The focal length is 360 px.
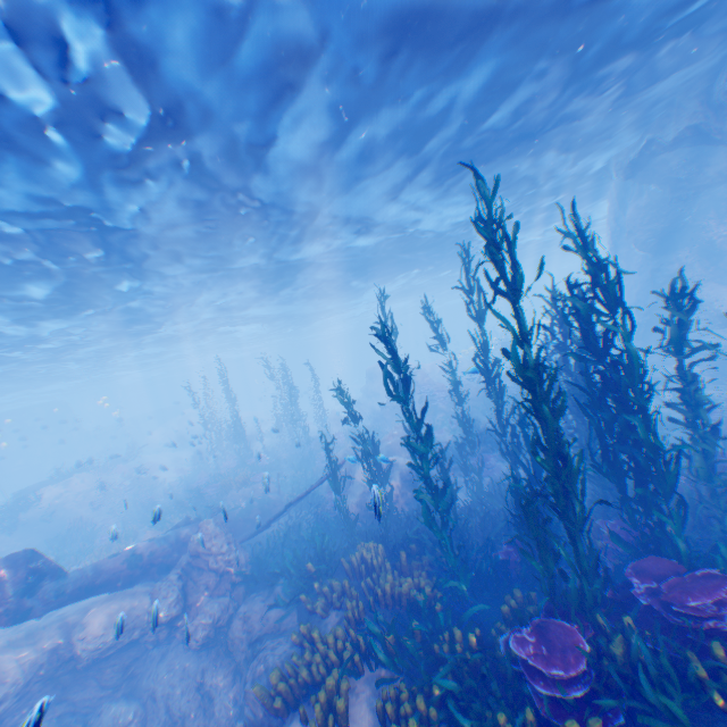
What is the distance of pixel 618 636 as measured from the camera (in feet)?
17.8

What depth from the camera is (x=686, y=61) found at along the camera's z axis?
11398 mm

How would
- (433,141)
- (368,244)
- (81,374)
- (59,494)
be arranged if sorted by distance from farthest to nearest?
(81,374)
(59,494)
(368,244)
(433,141)

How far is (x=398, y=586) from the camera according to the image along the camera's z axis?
27.1ft

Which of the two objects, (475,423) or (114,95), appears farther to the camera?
(475,423)

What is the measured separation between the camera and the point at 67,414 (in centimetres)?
4688

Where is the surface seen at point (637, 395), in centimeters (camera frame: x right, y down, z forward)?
(468, 55, 620)

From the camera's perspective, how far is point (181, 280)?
19.1 meters

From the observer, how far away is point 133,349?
3469 centimetres

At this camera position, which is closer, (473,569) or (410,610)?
(410,610)

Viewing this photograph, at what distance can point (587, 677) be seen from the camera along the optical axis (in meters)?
5.08

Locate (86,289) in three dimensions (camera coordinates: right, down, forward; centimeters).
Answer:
(-1296, -349, 1703)

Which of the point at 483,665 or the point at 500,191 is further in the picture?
the point at 500,191

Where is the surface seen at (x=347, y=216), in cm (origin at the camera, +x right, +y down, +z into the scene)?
(-75, -667, 1648)

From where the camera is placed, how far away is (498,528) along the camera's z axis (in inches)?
395

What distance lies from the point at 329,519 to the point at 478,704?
1017 cm

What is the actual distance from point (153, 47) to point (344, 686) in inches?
465

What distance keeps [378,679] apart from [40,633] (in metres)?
11.5

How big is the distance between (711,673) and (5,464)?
2280 inches

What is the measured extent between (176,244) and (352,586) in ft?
46.0

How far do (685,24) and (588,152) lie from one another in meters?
6.99

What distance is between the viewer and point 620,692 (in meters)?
5.05

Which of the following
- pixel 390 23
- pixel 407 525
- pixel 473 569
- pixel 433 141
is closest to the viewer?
pixel 390 23
